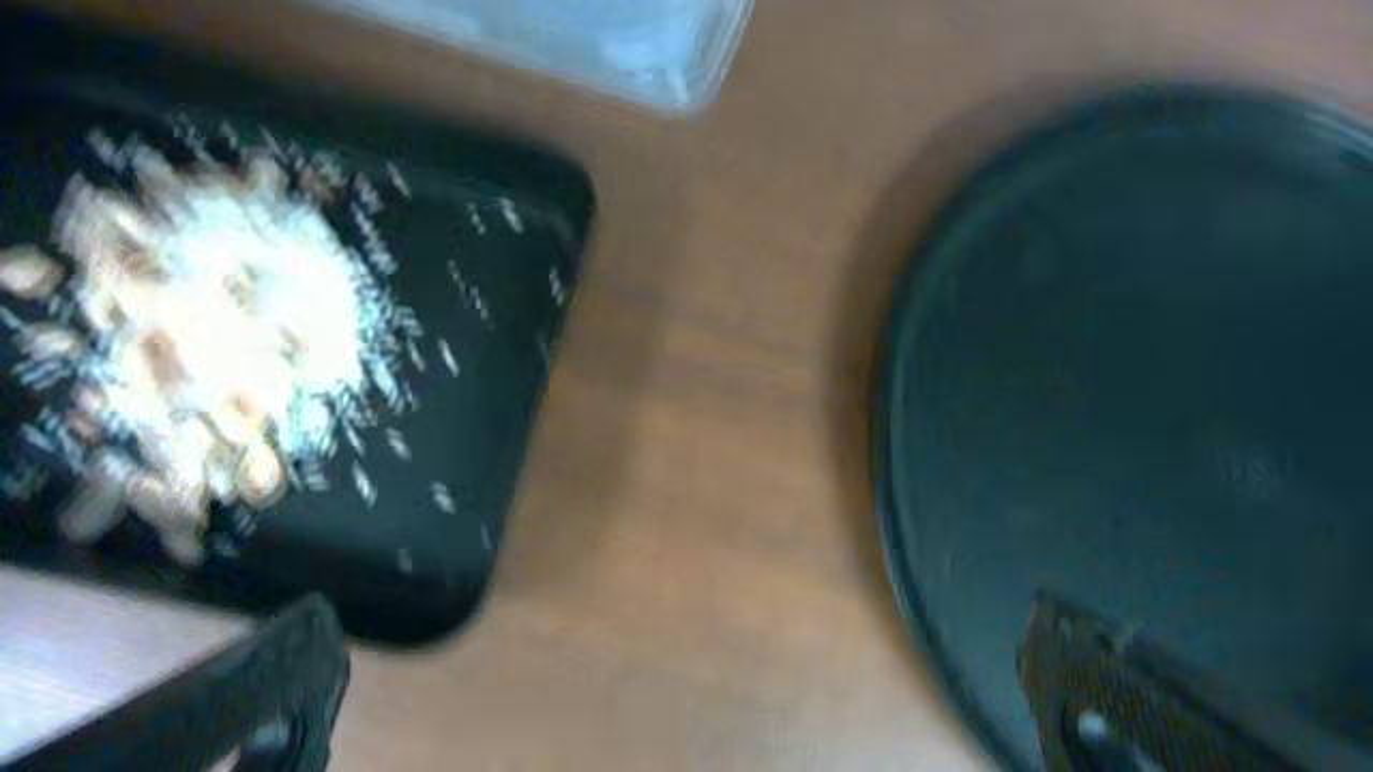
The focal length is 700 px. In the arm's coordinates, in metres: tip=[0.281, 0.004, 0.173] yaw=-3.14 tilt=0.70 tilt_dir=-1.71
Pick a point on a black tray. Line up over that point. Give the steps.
Black tray: at (483, 221)
Where the gripper would land: (629, 584)
Gap right in the picture ≈ -0.067 m
Gap up in the picture ≈ 0.146 m
Picture right, in the arm's axes = (cos(yaw), sin(yaw)) = (cos(-3.14), sin(-3.14)) = (-1.000, -0.002)
Picture up, in the arm's axes = (-sin(yaw), cos(yaw)) = (0.002, -1.000)
Move = gap right * picture right + gap up * picture up = -0.067 * (-1.000, -0.002) + 0.146 * (0.002, -1.000) = (0.067, -0.146) m
New position = tip + move = (0.281, 0.004) + (0.067, -0.146) = (0.348, -0.142) m
Length of the move = sqrt(0.067^2 + (-0.146)^2) = 0.161 m
Lined up to begin with (within 0.02 m)? 0.161 >= 0.02, so no
